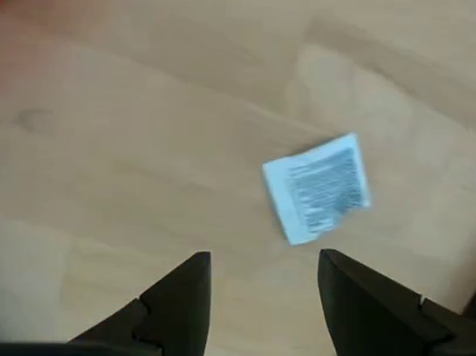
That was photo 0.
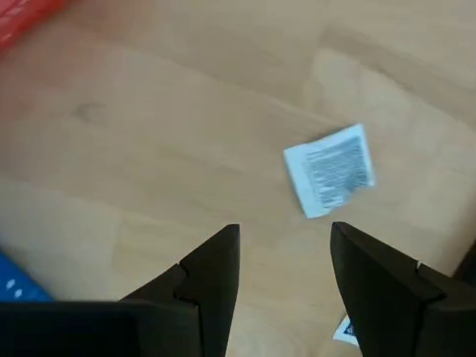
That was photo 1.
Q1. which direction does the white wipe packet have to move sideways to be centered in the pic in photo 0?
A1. Left.

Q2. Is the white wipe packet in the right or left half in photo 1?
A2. Right.

